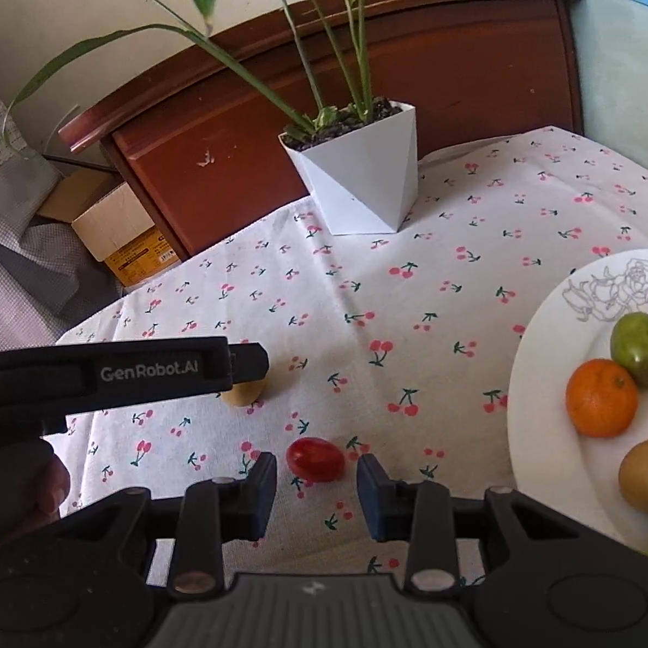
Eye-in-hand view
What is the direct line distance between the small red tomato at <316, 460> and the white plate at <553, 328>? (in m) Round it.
The Euclidean distance from the small red tomato at <316, 460> to the white plate at <553, 328> measures 0.12 m.
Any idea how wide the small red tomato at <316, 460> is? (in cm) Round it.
In reality, the small red tomato at <316, 460> is 3 cm wide.
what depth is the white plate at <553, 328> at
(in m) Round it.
In this image, the depth of the white plate at <553, 328> is roughly 0.16 m.
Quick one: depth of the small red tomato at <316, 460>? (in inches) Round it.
The small red tomato at <316, 460> lies at roughly 7 in from the camera.
